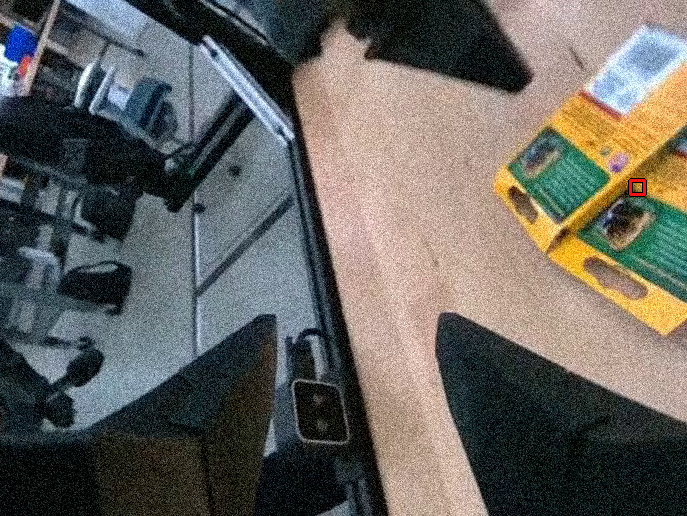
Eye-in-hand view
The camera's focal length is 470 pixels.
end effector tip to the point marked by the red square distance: 8 inches.
